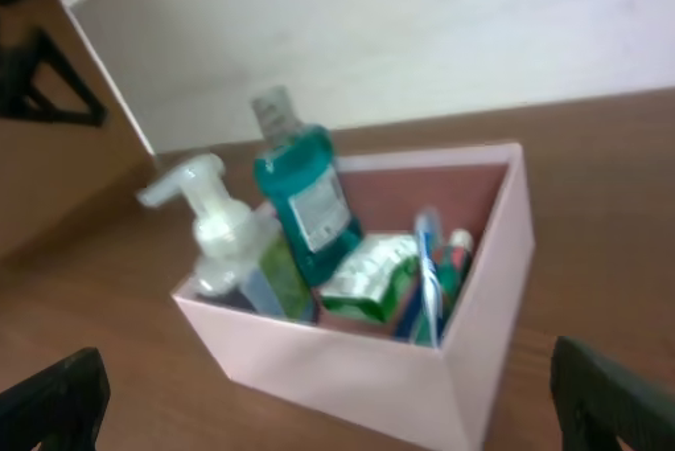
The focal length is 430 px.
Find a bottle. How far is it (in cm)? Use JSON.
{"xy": [296, 179], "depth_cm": 35.0}
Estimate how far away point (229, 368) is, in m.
0.323
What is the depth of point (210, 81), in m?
0.832
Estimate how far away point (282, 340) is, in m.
0.246
